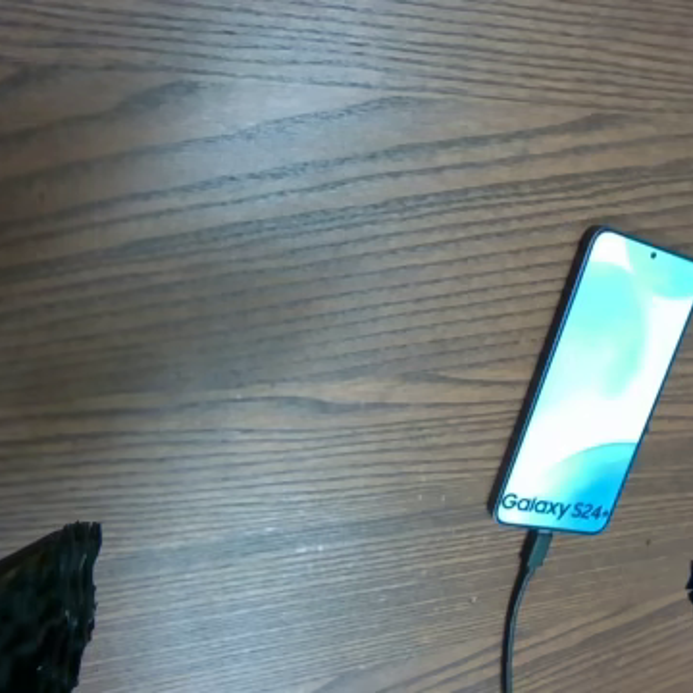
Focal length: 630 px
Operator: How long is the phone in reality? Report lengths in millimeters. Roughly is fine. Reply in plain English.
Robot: Maybe 155 mm.
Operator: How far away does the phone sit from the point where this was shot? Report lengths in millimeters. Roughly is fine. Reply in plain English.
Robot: The camera is 308 mm from the phone.
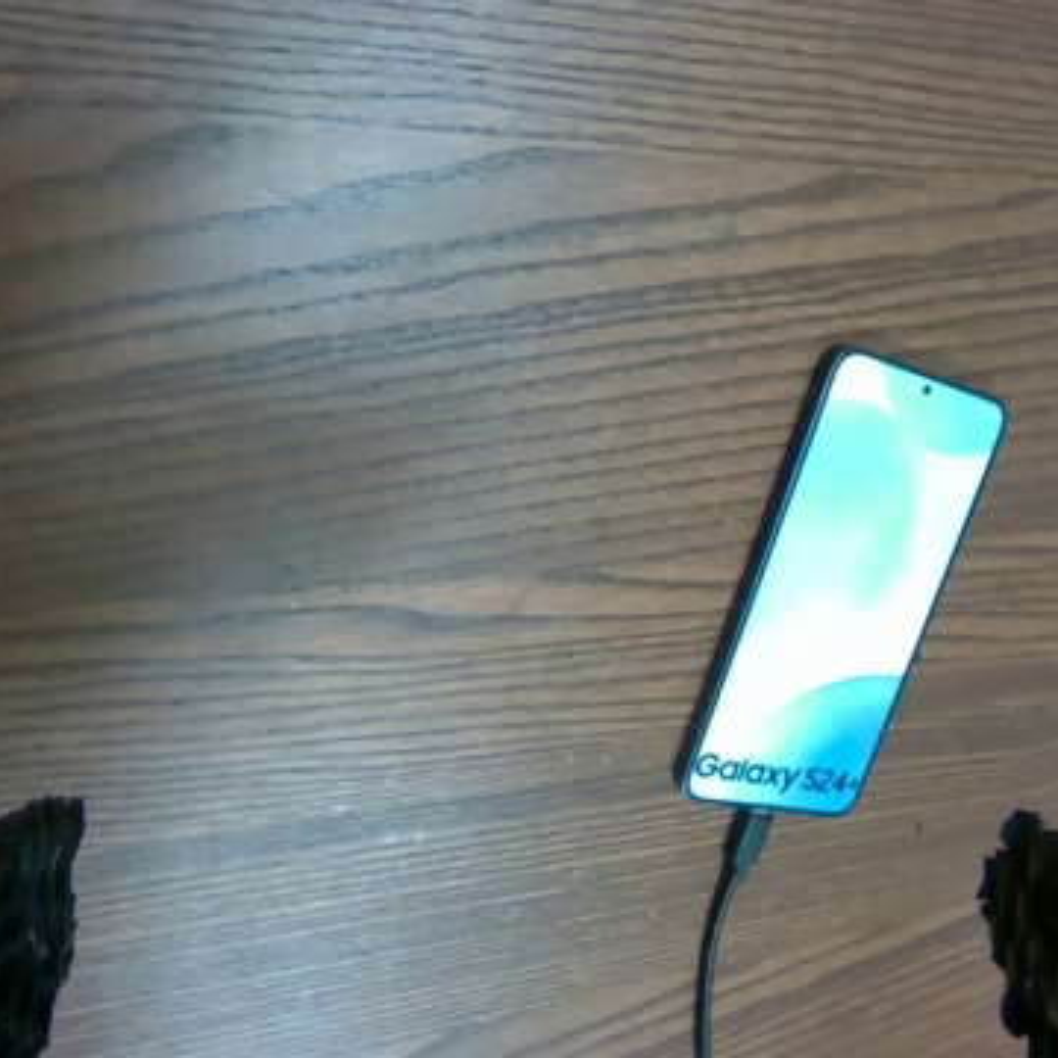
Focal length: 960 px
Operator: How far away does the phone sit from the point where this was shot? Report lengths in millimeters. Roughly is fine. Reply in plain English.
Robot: The camera is 308 mm from the phone.
